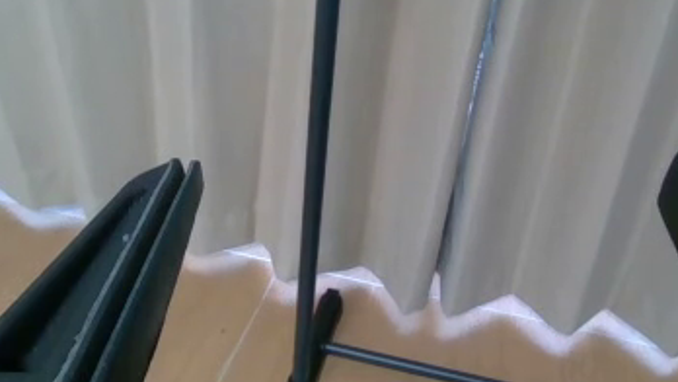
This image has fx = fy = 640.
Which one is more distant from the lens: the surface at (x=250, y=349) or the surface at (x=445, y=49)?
That's the surface at (x=250, y=349).
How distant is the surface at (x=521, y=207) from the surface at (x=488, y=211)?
Close to 2.2 in.
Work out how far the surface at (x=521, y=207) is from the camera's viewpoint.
I'd estimate 39.0 in.
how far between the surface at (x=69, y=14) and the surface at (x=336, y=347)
Roughly 25.5 in in a straight line.
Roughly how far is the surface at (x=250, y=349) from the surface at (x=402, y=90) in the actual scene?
It comes to 18.9 in.
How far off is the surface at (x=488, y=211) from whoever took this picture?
About 38.8 in from the camera.
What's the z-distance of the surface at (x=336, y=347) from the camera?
40.6 in from the camera.
